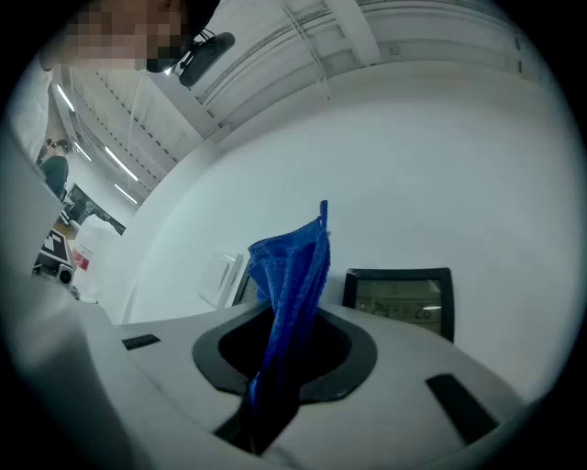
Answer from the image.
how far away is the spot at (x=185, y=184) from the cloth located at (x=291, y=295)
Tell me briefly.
1502 mm or so.

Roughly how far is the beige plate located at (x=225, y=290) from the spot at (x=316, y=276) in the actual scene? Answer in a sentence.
I don't see any beige plate in this image.

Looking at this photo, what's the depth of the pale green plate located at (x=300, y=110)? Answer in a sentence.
I can't spot any pale green plate.

